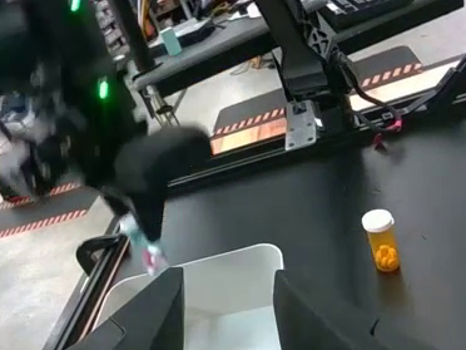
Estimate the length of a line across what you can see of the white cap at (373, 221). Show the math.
Real size ~ 2.8 cm
Opposite edges: (362, 221), (393, 221)
Size in the image = 393 - 362 = 31 px
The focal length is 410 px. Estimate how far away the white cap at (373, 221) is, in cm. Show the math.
Distance from the camera = focal length * real size / size in the image = 410 * 2.8 / 31 = 37.0 cm
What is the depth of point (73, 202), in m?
3.189
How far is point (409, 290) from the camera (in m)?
0.386
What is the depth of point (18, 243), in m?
2.978
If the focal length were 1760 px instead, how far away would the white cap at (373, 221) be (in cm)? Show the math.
Distance from the camera = focal length * real size / size in the image = 1760 * 2.8 / 31 = 159.0 cm
